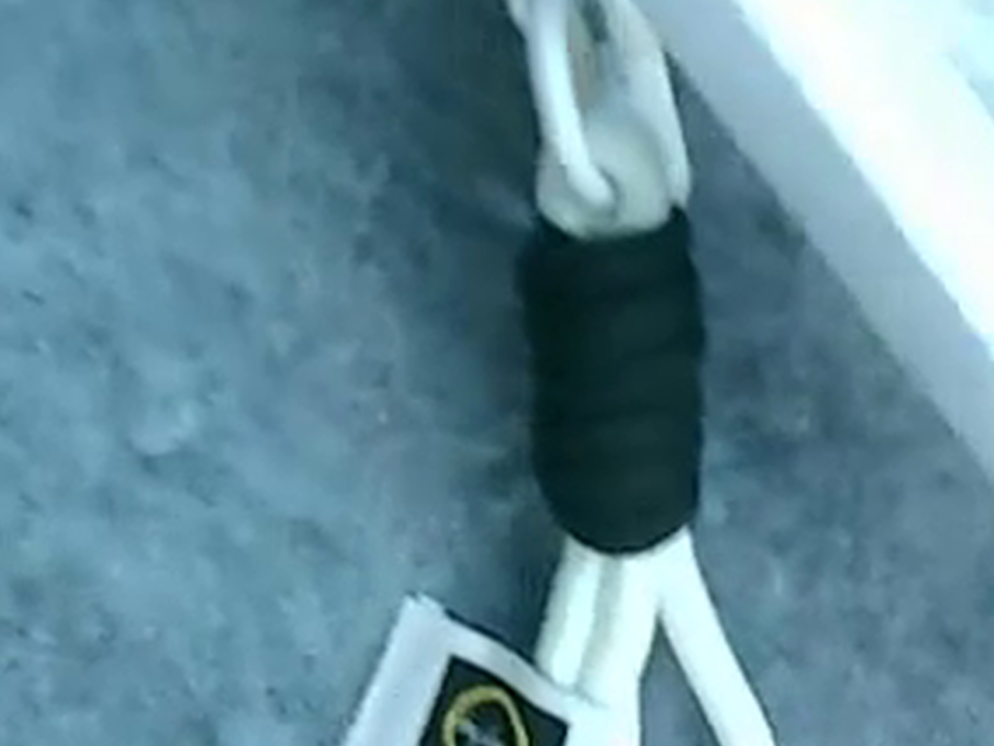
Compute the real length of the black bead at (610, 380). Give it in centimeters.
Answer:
About 3.1 cm.
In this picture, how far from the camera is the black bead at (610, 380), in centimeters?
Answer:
About 15.2 cm.
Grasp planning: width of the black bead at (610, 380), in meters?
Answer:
About 0.017 m.
